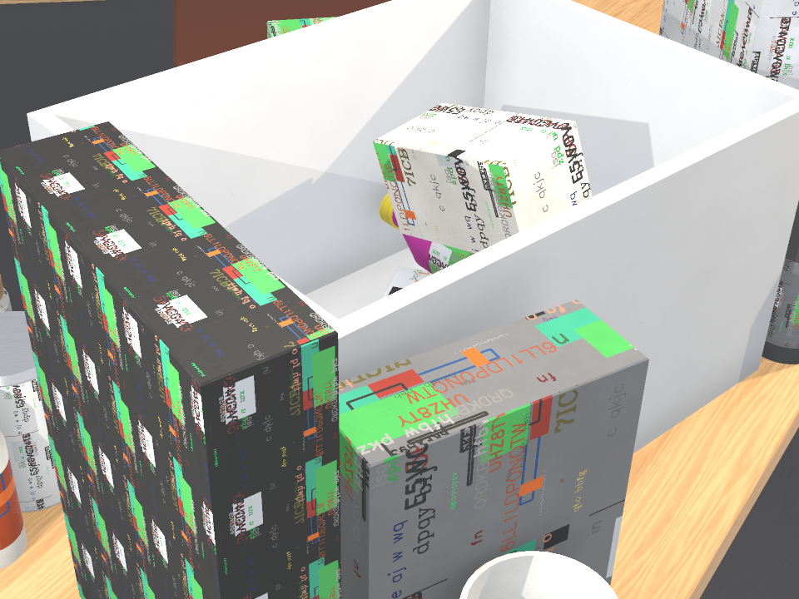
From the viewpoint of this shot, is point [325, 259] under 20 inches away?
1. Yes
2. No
2.
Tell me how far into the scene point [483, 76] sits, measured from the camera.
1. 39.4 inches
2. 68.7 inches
1.
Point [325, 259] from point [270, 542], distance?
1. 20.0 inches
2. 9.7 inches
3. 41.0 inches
1.
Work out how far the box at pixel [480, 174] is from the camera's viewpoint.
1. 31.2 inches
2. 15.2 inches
1.
